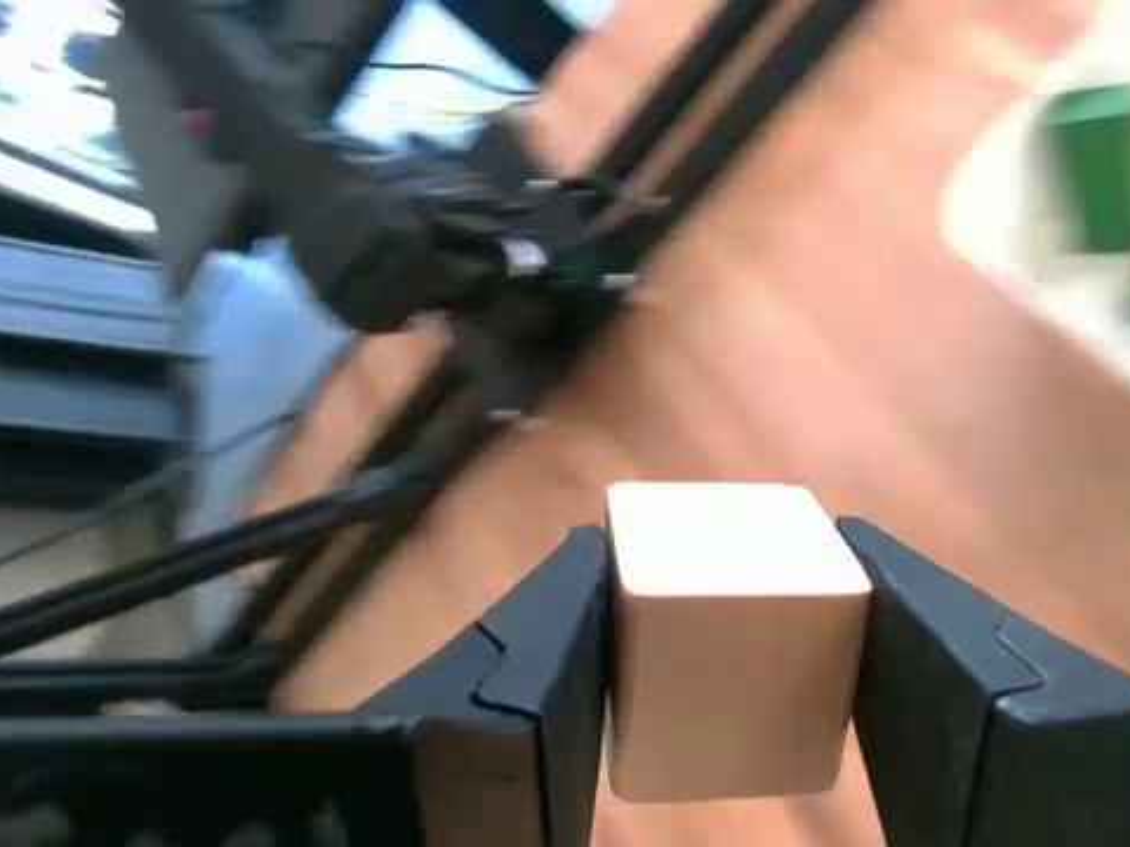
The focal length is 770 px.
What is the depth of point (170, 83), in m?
0.364
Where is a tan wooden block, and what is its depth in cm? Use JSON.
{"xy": [740, 603], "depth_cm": 8.2}
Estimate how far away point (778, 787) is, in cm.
9.0
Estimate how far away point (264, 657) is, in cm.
55.9
